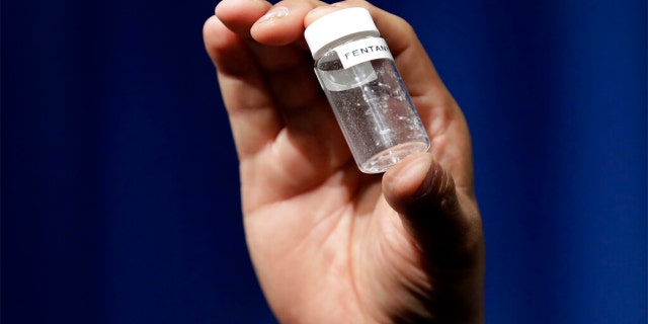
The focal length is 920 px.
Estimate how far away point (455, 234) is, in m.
0.315
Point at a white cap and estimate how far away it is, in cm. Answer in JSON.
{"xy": [338, 27], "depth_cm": 31.2}
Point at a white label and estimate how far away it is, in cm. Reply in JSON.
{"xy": [362, 52], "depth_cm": 30.8}
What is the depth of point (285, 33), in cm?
32.7
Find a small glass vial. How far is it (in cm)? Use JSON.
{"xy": [365, 89], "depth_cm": 31.8}
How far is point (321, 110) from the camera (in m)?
0.374
